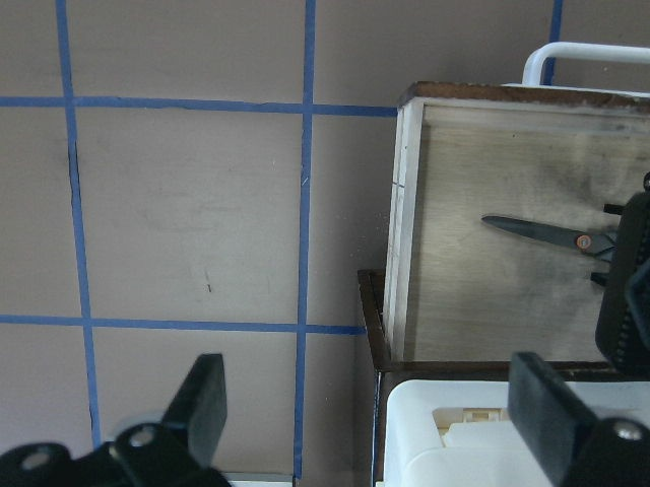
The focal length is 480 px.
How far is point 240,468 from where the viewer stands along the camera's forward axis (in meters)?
0.57

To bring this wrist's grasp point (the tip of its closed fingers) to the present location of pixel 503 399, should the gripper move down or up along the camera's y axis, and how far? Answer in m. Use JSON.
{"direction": "down", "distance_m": 0.054}

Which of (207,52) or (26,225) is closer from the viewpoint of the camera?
(207,52)

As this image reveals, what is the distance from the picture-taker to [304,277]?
0.51 meters

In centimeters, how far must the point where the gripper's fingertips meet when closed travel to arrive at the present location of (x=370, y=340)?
18.3

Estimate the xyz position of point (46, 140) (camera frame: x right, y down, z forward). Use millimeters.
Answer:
(-291, -103, 480)

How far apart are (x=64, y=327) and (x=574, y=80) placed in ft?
1.96

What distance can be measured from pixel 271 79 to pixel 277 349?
0.29 metres

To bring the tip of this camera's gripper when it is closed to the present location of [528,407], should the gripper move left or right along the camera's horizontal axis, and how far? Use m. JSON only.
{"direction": "right", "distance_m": 0.042}

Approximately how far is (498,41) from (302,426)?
1.525 feet

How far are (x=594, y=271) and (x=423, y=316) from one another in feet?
0.47

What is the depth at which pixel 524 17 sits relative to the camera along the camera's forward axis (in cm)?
45.3

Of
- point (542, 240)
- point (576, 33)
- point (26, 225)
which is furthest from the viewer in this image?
point (26, 225)

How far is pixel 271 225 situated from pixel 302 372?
17.3 centimetres

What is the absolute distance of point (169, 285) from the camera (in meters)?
0.52

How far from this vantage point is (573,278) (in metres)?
0.38

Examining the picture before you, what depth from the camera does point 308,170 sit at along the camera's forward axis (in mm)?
486

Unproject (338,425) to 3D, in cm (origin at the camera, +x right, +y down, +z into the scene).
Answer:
(0.6, 21.4, 55.4)

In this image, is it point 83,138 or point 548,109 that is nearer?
point 548,109

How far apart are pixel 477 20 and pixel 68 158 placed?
42.9cm

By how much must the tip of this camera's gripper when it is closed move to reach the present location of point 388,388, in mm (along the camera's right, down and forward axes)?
(24, 54, 143)

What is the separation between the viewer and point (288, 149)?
0.48m

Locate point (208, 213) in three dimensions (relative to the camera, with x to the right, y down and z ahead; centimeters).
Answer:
(-13.0, -3.0, 49.7)

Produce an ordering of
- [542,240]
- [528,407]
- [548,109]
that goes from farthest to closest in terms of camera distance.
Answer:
1. [542,240]
2. [548,109]
3. [528,407]

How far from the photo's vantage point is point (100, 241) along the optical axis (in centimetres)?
50.4

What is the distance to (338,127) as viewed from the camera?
476 mm

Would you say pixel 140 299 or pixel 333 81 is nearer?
pixel 333 81
